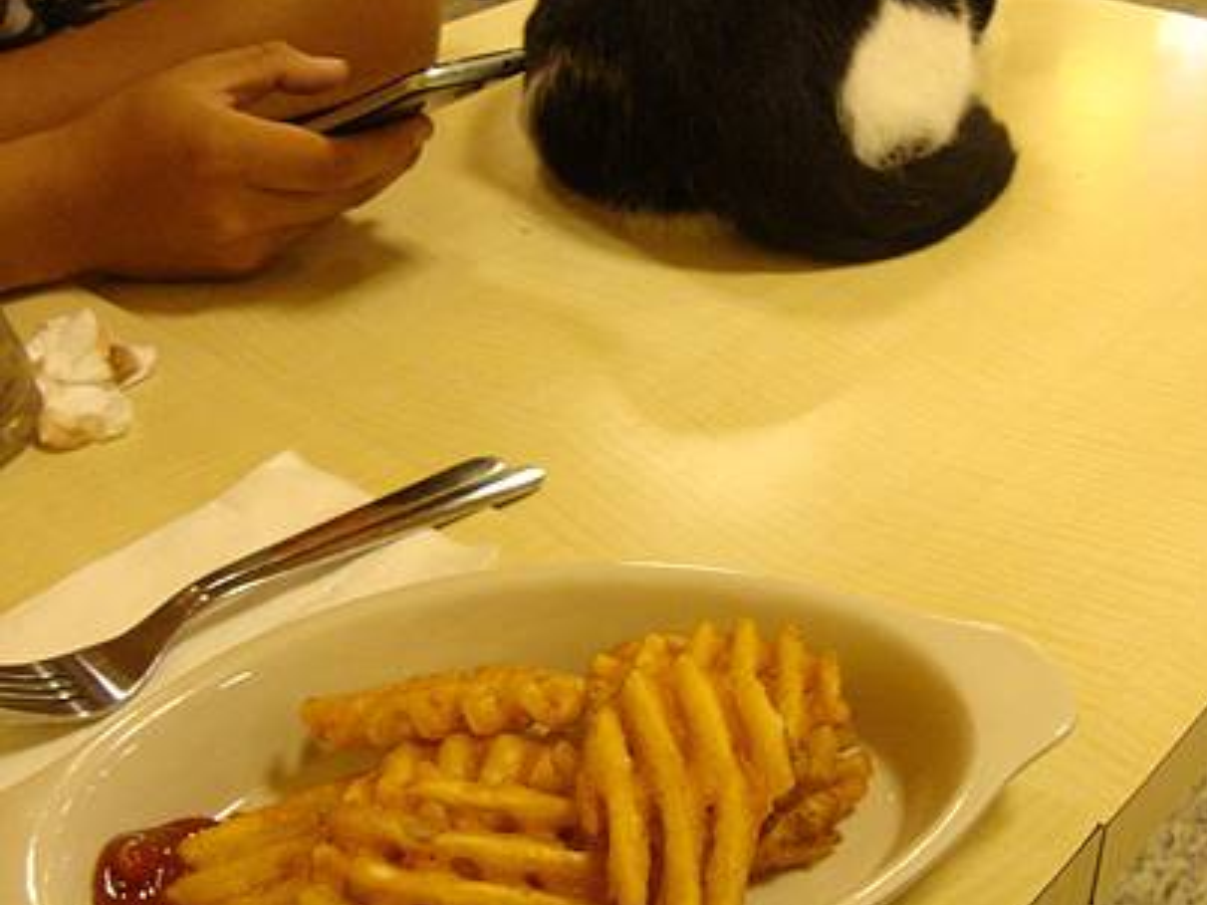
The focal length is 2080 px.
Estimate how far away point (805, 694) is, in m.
0.50
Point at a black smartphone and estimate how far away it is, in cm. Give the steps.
Position in the image: (413, 94)
Edge pixels: (306, 126), (521, 55)
Apparent size = √((521 − 306)² + (126 − 55)²) = 226 px
Physical size ≈ 8.1 cm
Distance = focal length × physical size ÷ apparent size = 2080 × 8.1 ÷ 226 = 74.5 cm
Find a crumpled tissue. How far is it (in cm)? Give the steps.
Position in the image: (85, 380)
Edge pixels: (73, 449), (88, 309)
Apparent size = √((88 − 73)² + (449 − 309)²) = 141 px
Physical size ≈ 4.6 cm
Distance = focal length × physical size ÷ apparent size = 2080 × 4.6 ÷ 141 = 67.9 cm
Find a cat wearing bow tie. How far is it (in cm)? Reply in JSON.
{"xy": [796, 1], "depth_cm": 76.4}
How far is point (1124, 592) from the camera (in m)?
0.59
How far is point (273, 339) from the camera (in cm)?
71.8
